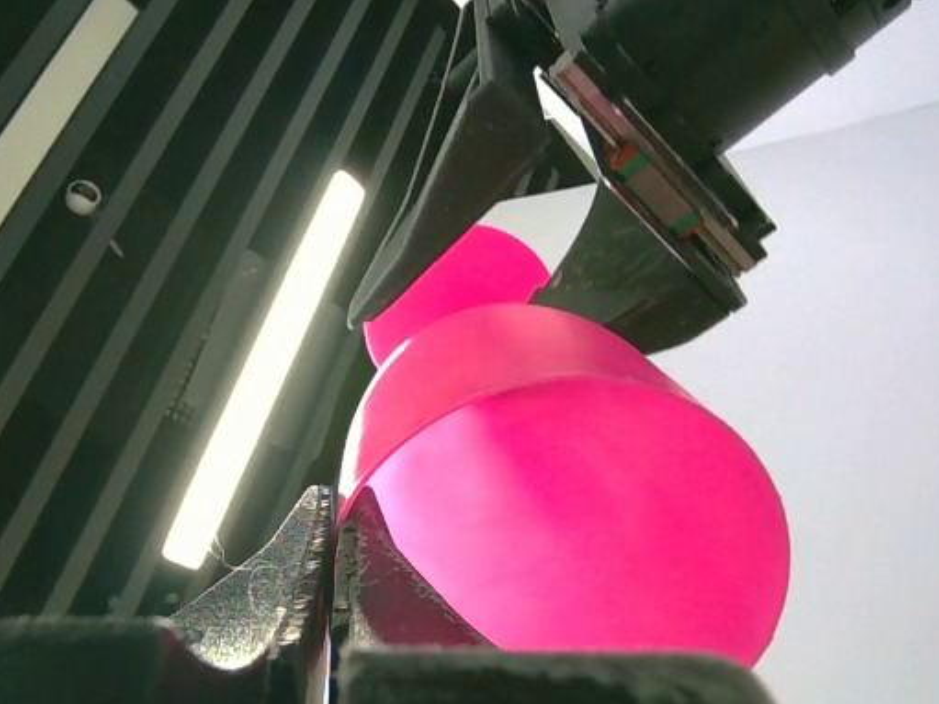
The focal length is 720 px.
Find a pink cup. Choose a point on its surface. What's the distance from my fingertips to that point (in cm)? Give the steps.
Where the fingertips would meet: pixel (344, 507), depth ~ 14.8 cm
Pink cup: pixel (555, 486), depth ~ 18.1 cm
Ahead = object depth - fingertip depth = 18.1 - 14.8 = 3.3 cm
Right of the fingertips ~ 5.2 cm
Down from the fingertips ~ 0.0 cm
Straight-line distance = sqrt(ahead**2 + right**2 + down**2) = sqrt(3.3**2 + 5.2**2 + 0.0**2) = 6.2 cm
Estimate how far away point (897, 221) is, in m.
0.67
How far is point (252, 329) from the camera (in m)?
1.90
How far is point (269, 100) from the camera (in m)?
2.07
